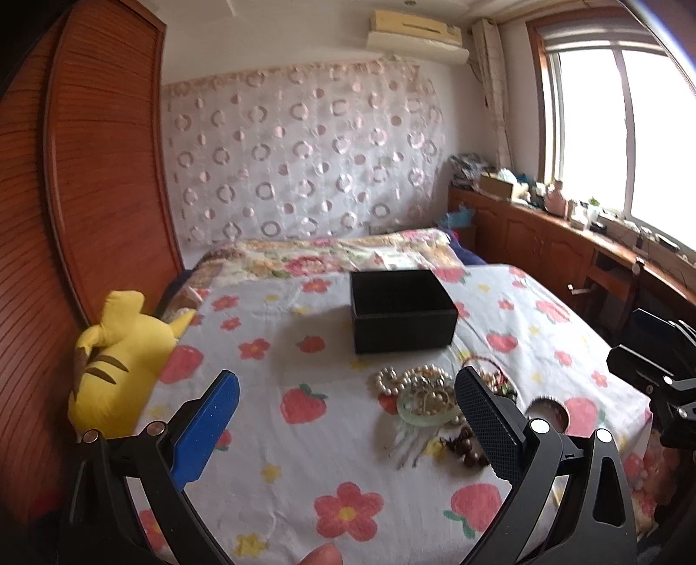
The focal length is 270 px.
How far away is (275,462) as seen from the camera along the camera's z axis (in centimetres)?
20.3

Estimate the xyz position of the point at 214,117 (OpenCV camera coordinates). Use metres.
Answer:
(-1.044, -1.396, 1.556)

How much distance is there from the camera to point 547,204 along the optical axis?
53.30 inches

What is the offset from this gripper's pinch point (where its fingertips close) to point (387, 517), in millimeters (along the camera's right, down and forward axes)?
(32, 140, 25)

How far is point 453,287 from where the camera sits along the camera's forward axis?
0.474m

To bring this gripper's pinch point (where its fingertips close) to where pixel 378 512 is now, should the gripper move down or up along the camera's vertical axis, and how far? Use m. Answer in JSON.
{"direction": "down", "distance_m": 0.137}

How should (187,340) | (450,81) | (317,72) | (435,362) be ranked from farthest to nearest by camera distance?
(450,81) → (317,72) → (187,340) → (435,362)

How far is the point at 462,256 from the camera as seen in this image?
1283mm

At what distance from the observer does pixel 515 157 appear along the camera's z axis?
1.698 metres

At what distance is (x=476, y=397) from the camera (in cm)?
8.9

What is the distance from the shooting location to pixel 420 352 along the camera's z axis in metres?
0.327

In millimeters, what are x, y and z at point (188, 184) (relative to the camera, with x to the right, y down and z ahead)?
(-1301, -915, 1769)

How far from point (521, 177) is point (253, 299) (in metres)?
2.181

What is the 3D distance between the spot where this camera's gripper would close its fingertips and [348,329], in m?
0.246

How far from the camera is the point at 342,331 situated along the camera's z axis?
372 mm

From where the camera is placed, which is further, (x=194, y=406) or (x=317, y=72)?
(x=317, y=72)

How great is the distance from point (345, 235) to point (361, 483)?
2185 mm

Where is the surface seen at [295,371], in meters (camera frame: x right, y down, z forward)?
(-0.062, 0.090, 0.307)

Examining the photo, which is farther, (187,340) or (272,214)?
(272,214)

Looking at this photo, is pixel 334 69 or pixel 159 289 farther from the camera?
pixel 334 69

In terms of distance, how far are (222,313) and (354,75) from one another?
7.034 feet

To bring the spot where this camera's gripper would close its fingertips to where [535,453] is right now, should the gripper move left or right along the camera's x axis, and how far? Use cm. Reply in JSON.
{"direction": "right", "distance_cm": 5.1}

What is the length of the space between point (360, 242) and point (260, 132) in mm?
1243

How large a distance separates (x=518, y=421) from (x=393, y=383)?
223 millimetres

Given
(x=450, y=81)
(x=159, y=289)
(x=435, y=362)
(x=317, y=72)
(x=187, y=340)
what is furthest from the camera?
(x=450, y=81)

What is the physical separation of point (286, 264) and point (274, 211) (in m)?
0.997

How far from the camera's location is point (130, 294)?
48.2cm
